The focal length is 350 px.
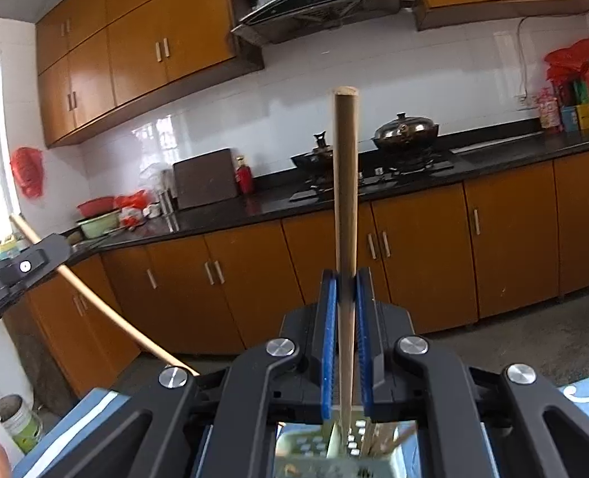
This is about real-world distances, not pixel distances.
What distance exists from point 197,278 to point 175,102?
1142 millimetres

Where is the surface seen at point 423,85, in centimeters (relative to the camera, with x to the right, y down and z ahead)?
(67.3, -81.1, 163.2)

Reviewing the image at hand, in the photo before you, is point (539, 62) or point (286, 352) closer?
point (286, 352)

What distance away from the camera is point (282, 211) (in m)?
1.439

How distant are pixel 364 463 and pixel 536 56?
2090 millimetres

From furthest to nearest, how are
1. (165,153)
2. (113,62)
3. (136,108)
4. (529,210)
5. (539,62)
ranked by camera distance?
(165,153) → (136,108) → (113,62) → (539,62) → (529,210)

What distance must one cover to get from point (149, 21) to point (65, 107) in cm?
85.4

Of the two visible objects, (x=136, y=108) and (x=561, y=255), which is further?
(x=136, y=108)

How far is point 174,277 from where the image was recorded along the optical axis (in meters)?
1.689

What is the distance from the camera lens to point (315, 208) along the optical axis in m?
1.396

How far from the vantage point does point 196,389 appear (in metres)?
0.076

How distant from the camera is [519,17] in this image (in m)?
1.336

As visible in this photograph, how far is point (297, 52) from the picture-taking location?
1.743 metres

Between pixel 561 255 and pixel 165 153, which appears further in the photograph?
pixel 165 153

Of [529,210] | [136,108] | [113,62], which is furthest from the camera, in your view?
[136,108]

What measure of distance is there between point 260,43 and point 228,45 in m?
0.305

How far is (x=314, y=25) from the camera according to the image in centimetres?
153.9

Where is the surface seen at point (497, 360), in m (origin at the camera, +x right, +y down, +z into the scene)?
(0.804, 0.532, 1.200)

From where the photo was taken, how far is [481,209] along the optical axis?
1.239 meters

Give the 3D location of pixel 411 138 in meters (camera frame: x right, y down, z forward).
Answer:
(0.498, -0.428, 1.392)

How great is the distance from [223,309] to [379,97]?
1.368 metres

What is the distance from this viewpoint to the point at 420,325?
58.15 inches

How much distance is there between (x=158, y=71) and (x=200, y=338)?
55.87 inches
